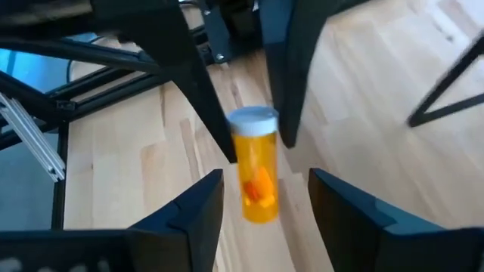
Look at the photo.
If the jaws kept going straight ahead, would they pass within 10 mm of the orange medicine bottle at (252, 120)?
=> no
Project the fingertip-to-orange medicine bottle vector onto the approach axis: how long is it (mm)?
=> around 15 mm
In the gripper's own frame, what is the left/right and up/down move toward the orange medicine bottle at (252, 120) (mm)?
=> left by 8 mm, up by 22 mm
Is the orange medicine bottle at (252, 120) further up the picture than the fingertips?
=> yes
